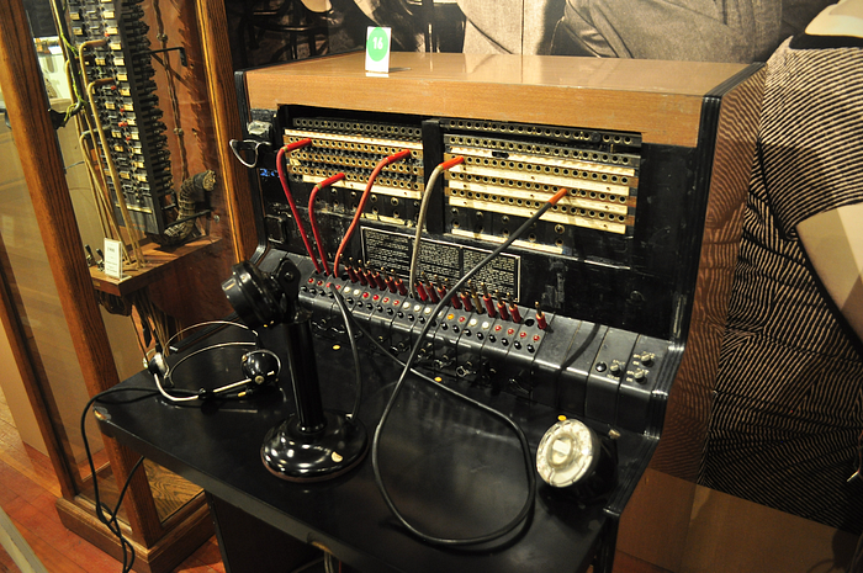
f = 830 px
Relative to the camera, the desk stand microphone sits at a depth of 109 centimetres.
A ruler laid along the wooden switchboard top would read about 68 centimetres.
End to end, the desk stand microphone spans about 29 centimetres.
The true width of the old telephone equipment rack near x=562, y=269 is 62 centimetres.
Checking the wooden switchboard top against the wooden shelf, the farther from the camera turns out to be the wooden shelf.
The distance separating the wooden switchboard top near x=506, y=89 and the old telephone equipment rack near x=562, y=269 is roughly 26 centimetres.
